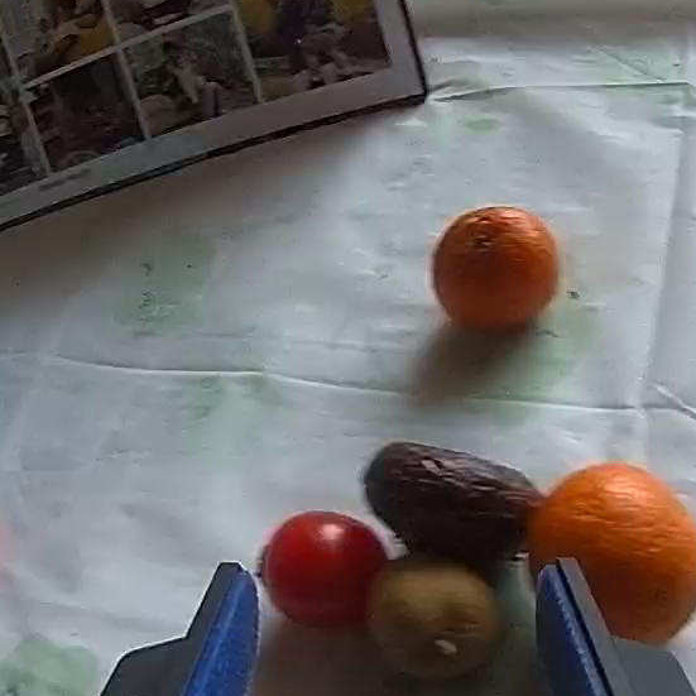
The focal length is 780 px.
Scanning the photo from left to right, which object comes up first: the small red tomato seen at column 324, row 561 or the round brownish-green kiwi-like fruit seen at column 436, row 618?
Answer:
the small red tomato
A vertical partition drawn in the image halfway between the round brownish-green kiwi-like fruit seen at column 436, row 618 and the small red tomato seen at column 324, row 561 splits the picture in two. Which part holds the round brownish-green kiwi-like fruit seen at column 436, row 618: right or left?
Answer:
right
